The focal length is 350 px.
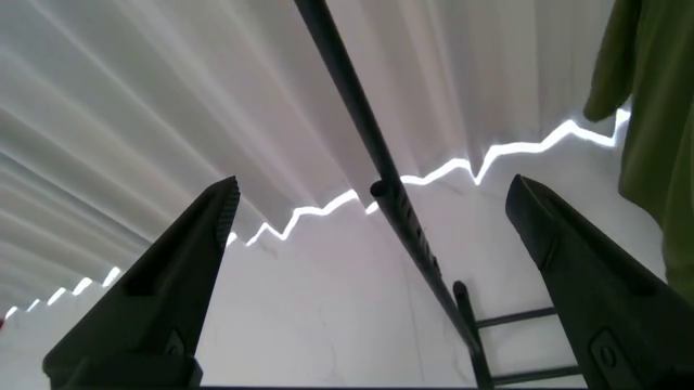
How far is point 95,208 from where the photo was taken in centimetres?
131.5

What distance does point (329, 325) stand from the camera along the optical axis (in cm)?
116.4

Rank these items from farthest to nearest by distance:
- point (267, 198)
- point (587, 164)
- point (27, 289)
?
point (27, 289), point (267, 198), point (587, 164)

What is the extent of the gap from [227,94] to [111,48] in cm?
31.1

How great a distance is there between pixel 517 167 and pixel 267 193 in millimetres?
932

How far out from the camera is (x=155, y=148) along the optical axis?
1.17m

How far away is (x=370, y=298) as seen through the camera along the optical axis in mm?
1163

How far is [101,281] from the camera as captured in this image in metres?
1.75

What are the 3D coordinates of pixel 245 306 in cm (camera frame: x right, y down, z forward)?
(-38.3, 42.4, 135.0)

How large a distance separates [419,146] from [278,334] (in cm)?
82.8

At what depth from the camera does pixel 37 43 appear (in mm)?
889

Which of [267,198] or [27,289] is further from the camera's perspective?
[27,289]

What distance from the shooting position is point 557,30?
933 millimetres

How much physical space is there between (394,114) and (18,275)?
1.93 meters

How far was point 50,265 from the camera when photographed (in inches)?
64.55

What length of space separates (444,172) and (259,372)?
963mm

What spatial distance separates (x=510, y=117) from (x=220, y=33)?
92.5cm

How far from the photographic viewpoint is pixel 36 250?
1530 millimetres

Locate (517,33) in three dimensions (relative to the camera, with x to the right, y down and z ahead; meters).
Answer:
(0.467, -0.443, 0.936)

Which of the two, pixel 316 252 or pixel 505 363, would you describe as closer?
pixel 505 363

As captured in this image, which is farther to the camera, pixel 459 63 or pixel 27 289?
pixel 27 289

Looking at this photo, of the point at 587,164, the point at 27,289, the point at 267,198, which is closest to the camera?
the point at 587,164

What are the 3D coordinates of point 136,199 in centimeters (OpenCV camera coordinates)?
(-79.8, 1.2, 132.8)
